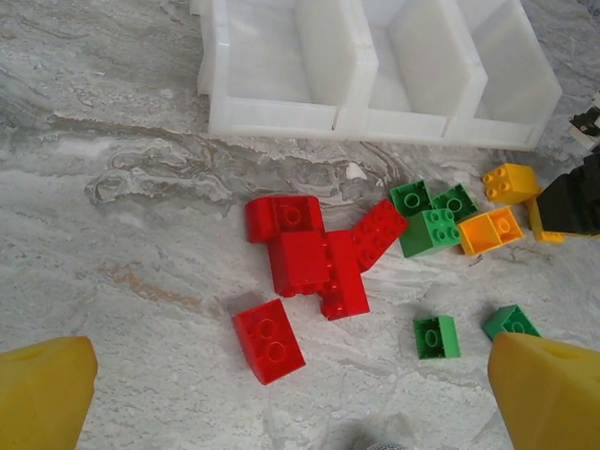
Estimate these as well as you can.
Would a move to the left bring the gripper in line with the containers at (x=360, y=123)? Yes or no?

no

How deep is the containers at (x=360, y=123) relative to the fingertips, in the gripper's pointing direction, in centimetres? Digits only.

26.8

